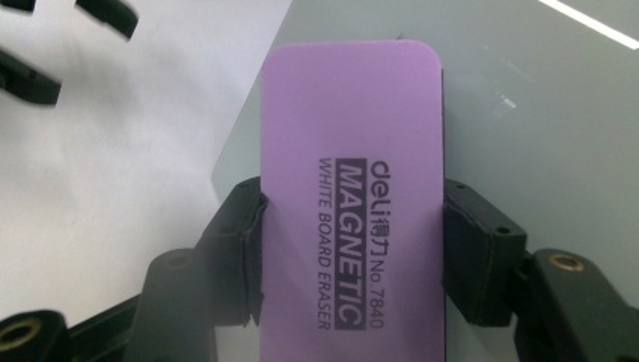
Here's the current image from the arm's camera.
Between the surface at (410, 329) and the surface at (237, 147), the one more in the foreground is the surface at (410, 329).
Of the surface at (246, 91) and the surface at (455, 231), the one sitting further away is the surface at (246, 91).
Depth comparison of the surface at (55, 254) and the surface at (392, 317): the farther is the surface at (55, 254).
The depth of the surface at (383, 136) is 0.087 metres.
